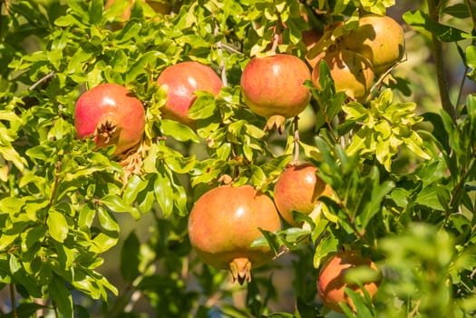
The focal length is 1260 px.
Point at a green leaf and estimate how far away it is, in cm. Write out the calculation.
Position in the image: (434, 26)
Edge pixels: (403, 14), (471, 37)
Apparent size = √((471 − 403)² + (37 − 14)²) = 72 px
True size ≈ 7.7 cm
Distance = focal length × true size ÷ apparent size = 1260 × 7.7 ÷ 72 = 134.8 cm
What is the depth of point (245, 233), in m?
1.259
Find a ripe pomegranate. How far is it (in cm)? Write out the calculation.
Position in the image: (232, 228)
Edge pixels: (231, 185), (234, 281)
Apparent size = √((234 − 231)² + (281 − 185)²) = 96 px
True size ≈ 9.6 cm
Distance = focal length × true size ÷ apparent size = 1260 × 9.6 ÷ 96 = 126.0 cm
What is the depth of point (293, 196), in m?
1.242
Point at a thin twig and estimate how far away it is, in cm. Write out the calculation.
Position in the image: (221, 58)
Edge pixels: (216, 24), (226, 85)
Apparent size = √((226 − 216)² + (85 − 24)²) = 62 px
True size ≈ 6.9 cm
Distance = focal length × true size ÷ apparent size = 1260 × 6.9 ÷ 62 = 140.2 cm
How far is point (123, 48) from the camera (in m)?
1.381
